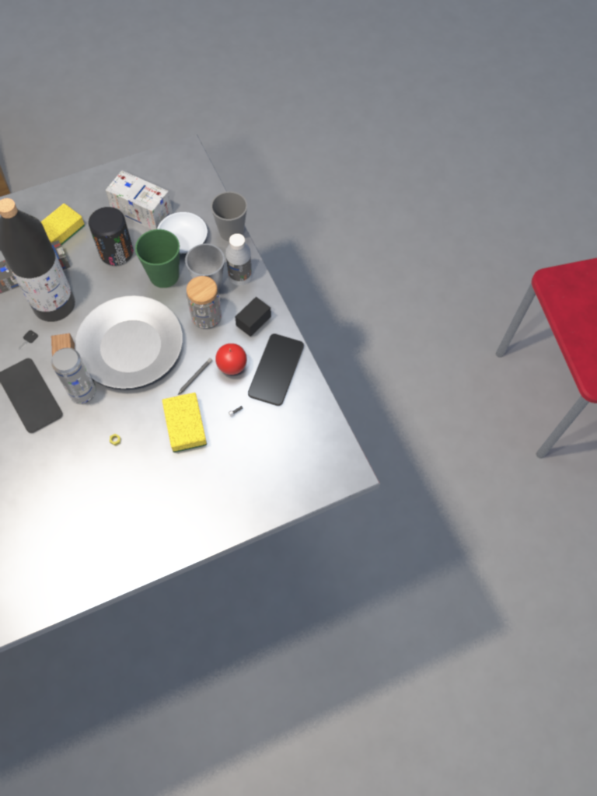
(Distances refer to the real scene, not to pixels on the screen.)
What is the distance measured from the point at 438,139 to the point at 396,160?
0.677 ft

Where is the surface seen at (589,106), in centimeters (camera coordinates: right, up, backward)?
(119.3, 119.6, -318.1)

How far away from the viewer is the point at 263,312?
1.570 m

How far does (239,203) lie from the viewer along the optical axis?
1656mm

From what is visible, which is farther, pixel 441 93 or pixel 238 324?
pixel 441 93

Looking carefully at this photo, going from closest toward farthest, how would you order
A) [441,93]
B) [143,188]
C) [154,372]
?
1. [154,372]
2. [143,188]
3. [441,93]

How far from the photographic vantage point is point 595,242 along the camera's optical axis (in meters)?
2.881

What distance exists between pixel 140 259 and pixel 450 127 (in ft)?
6.550

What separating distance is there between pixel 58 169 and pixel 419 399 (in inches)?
64.67

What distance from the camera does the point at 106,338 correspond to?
157.6cm

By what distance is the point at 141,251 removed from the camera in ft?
5.210

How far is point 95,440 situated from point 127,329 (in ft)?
0.812

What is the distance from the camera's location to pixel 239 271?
159.8cm

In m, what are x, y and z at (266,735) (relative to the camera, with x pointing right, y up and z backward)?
(-0.088, -0.926, -2.129)

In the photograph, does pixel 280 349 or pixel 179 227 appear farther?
pixel 179 227

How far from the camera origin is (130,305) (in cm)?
159.7

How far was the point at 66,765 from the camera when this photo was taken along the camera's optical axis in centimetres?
208.8
